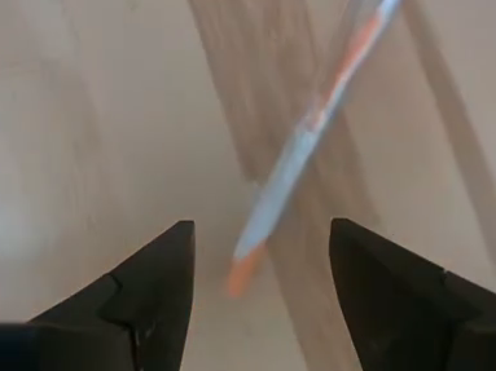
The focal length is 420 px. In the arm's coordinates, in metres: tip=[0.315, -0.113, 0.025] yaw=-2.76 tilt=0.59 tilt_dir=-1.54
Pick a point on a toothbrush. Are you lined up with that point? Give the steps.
Toothbrush: at (271, 211)
Spot straight below the gripper: (236, 238)
Offset right in the picture: about 0.013 m
Offset up in the picture: about 0.010 m
Picture right, in the arm's axes = (cos(yaw), sin(yaw)) = (cos(-2.76), sin(-2.76)) = (-0.928, -0.372)
Picture up, in the arm's axes = (-sin(yaw), cos(yaw)) = (0.372, -0.928)
Move = offset right * picture right + offset up * picture up = 0.013 * (-0.928, -0.372) + 0.010 * (0.372, -0.928) = (-0.008, -0.014) m
New position = tip + move = (0.315, -0.113) + (-0.008, -0.014) = (0.307, -0.127) m
Distance to move = sqrt((-0.008)^2 + (-0.014)^2) = 0.016 m
Lined up (within 0.02 m)? 0.016 < 0.02, so yes
